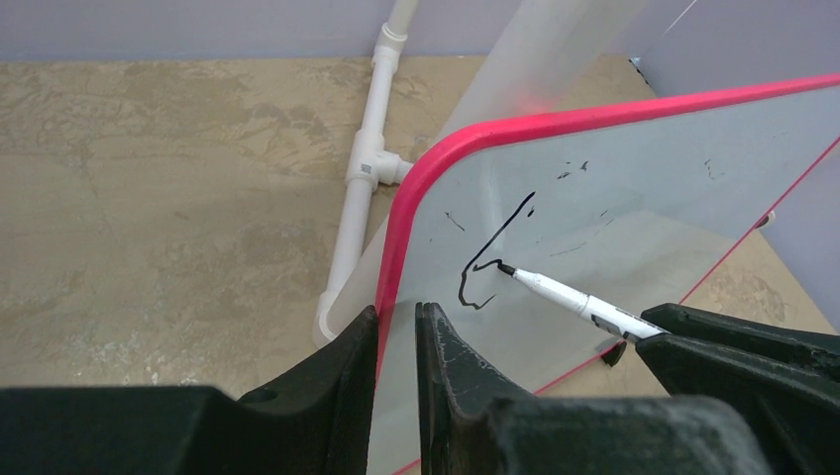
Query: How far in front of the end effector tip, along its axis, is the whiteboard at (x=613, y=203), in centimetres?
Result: 6.1 cm.
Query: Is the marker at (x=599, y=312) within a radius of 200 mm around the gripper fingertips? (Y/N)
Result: Y.
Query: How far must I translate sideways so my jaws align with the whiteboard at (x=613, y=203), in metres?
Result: 0.094 m to the right.
